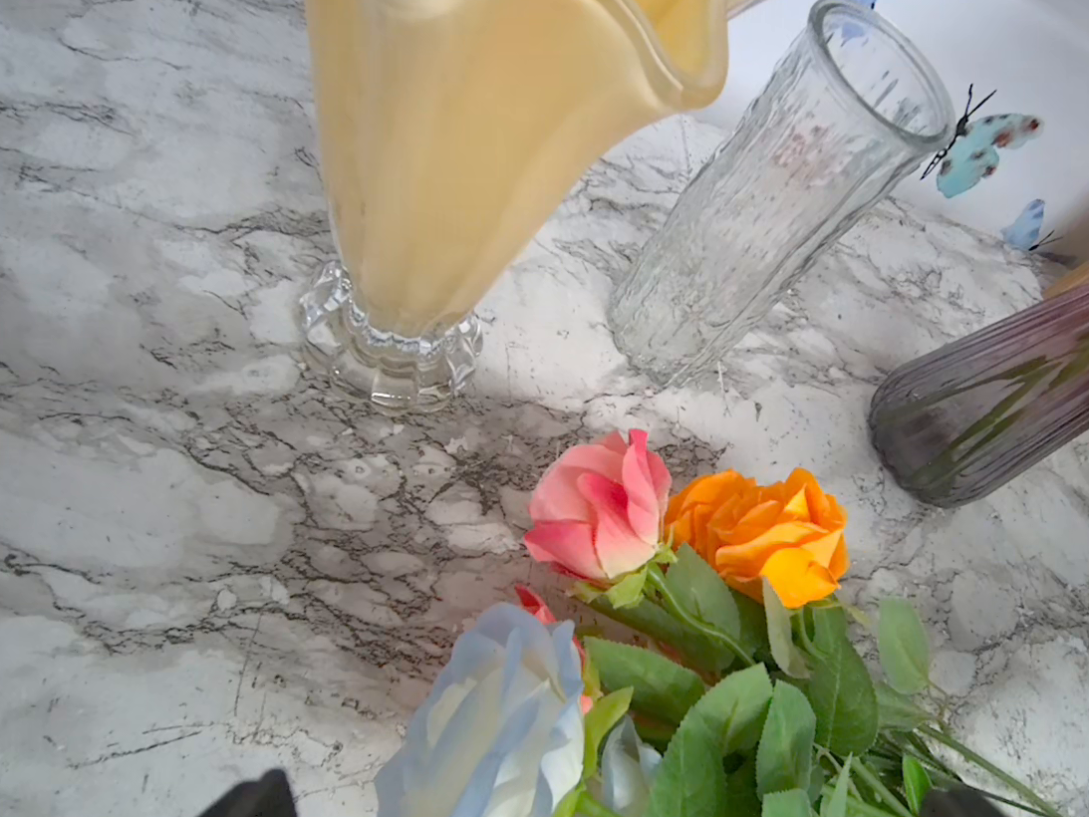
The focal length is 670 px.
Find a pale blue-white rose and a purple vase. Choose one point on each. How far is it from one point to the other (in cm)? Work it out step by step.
Pale blue-white rose: pixel (486, 737), depth ≈ 18.7 cm
Purple vase: pixel (1086, 347), depth ≈ 36.5 cm
Gap in the image plane ≈ 32.1 cm
Depth gap = 36.5 − 18.7 = 17.8 cm
Straight-line distance = √(gap in the image plane² + depth gap²) = √(32.1² + 17.8²) = 36.7 cm
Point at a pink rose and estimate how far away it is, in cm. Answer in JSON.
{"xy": [603, 506], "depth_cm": 25.8}
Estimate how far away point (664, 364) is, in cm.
39.9
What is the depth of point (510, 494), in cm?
33.8
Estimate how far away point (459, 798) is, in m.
0.18
